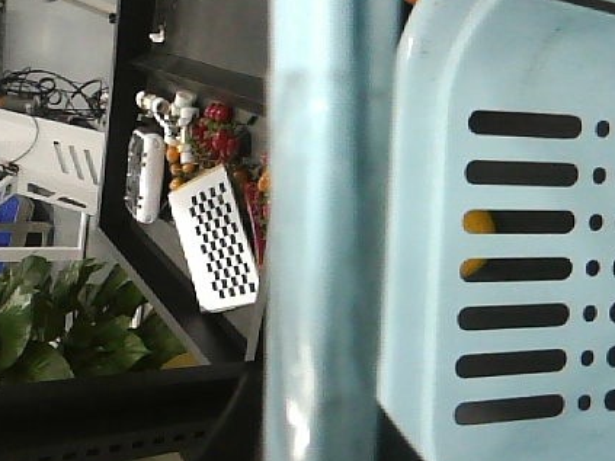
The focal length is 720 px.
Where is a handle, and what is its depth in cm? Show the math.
Location: (319, 137)
Edge pixels: (267, 267), (381, 269)
Size in the image = sqrt((381 - 267)^2 + (269 - 267)^2) = 114 px
Actual size ≈ 1.2 cm
Distance from the camera = focal length * actual size / size in the image = 720 * 1.2 / 114 = 7.6 cm
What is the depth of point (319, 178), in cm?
7.1
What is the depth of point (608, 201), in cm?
26.9
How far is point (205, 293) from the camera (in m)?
1.19
